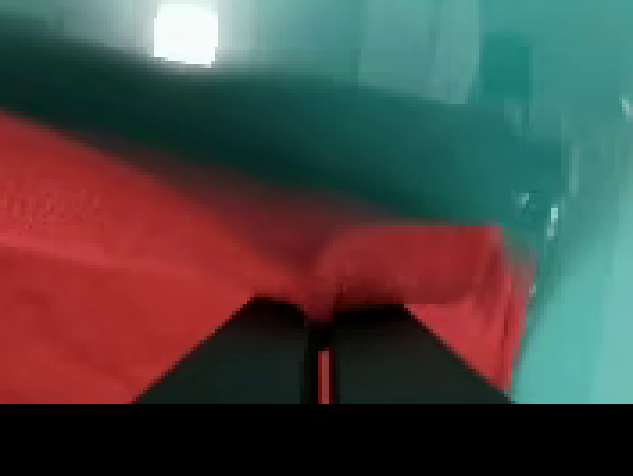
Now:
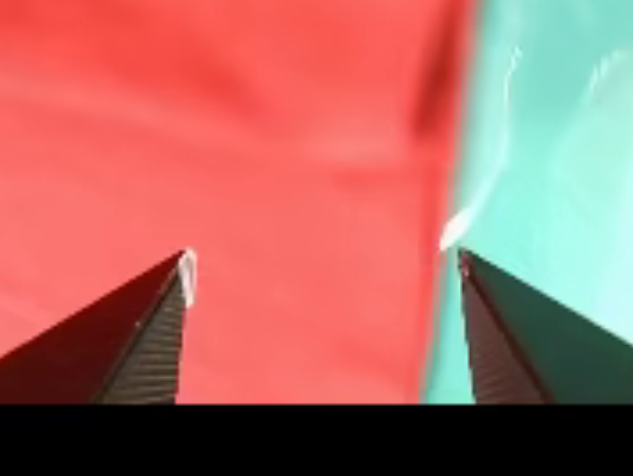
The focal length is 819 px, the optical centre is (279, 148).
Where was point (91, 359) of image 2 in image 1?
on the gripper
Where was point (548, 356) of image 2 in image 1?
on the gripper
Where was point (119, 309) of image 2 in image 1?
on the gripper
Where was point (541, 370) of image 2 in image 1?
on the gripper
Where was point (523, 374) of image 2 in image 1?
on the gripper
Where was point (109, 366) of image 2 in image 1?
on the gripper
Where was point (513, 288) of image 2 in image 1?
on the gripper
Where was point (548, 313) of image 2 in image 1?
on the gripper
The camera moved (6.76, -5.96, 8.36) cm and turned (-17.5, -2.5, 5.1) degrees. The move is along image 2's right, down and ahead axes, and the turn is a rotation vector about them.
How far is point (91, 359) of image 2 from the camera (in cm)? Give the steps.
Same point in image 1: it moves with the camera, so can't triangulate
Depth by eye ≈ 14.3 cm
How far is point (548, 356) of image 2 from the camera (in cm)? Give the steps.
Same point in image 1: it moves with the camera, so can't triangulate
Depth by eye ≈ 14.3 cm
